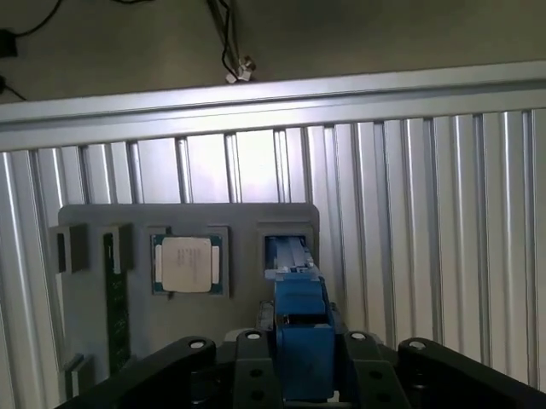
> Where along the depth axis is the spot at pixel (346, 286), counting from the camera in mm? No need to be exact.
274 mm from the camera.
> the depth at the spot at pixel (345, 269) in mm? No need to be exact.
It's 274 mm away.
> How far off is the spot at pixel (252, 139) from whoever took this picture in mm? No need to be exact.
That's 267 mm.
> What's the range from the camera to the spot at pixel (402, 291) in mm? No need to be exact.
275 mm or so.
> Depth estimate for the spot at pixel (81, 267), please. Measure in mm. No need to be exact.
It's 255 mm away.
